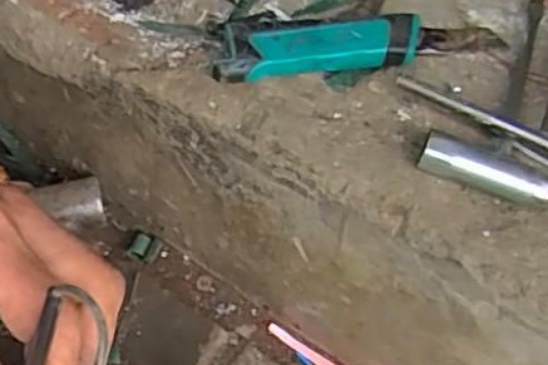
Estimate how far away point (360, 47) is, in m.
0.427
